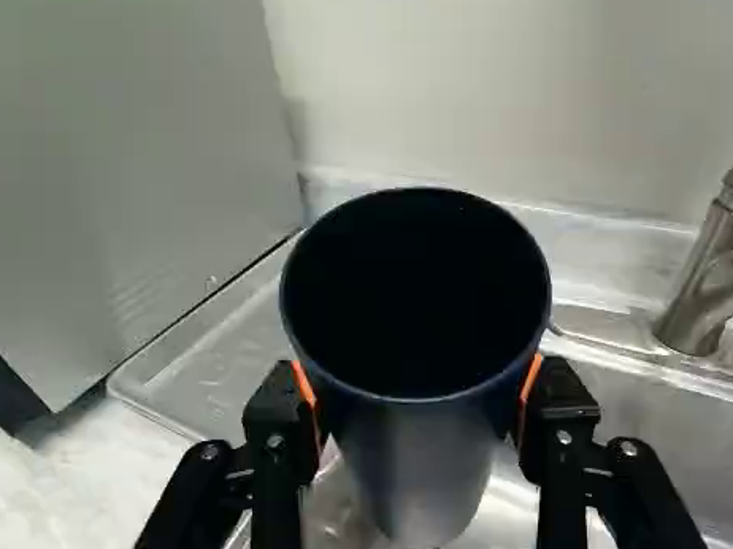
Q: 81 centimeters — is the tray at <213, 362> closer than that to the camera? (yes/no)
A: Yes.
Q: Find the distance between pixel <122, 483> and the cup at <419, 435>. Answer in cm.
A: 31.5 centimeters.
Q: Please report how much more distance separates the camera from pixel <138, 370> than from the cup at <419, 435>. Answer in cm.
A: 28.5 centimeters.
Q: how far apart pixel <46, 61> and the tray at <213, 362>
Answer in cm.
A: 27.2 centimeters.
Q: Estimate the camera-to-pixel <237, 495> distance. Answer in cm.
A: 11.9 centimeters.
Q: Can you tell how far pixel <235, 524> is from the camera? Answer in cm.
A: 12.4 centimeters.
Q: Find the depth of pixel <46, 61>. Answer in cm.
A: 27.5 centimeters.
